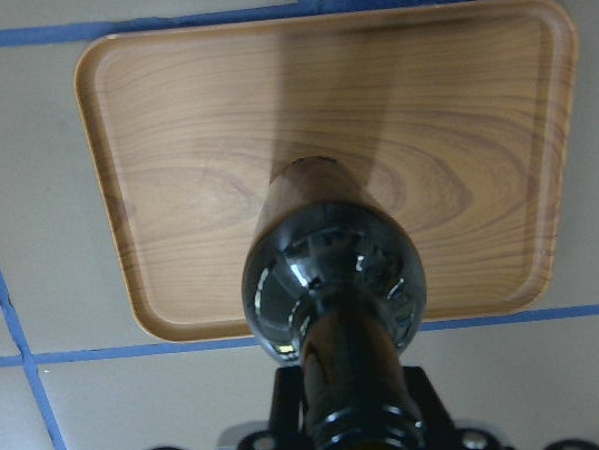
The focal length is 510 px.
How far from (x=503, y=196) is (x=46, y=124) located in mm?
312

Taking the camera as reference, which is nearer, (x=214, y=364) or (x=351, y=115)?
(x=351, y=115)

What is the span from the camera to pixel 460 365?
426 millimetres

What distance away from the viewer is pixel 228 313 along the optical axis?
1.306 feet

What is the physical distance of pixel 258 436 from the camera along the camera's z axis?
117mm

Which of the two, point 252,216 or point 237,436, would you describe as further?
point 237,436

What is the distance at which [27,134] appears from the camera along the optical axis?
338 millimetres

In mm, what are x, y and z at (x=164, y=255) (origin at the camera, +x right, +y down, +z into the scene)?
(-97, 22, 375)

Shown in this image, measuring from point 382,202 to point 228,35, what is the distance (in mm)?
150

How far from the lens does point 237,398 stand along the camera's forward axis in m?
0.44

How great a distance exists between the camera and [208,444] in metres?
0.46

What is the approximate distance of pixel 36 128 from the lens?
33.7 centimetres

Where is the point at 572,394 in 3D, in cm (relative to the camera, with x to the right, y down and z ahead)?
(23.6, 14.6, 44.1)

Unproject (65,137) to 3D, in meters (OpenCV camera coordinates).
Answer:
(-0.153, -0.057, 0.340)

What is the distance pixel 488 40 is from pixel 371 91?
78 mm

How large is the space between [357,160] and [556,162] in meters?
0.14

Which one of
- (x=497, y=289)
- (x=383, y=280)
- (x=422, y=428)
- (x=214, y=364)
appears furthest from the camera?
(x=214, y=364)

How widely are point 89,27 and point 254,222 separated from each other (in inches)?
6.32

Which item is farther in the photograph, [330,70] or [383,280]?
[330,70]

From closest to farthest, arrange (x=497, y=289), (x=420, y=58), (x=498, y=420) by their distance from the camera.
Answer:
(x=420, y=58) → (x=497, y=289) → (x=498, y=420)

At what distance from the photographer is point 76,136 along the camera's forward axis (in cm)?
33.9

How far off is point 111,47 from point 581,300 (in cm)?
38.5

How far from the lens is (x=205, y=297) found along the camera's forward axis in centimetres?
39.1
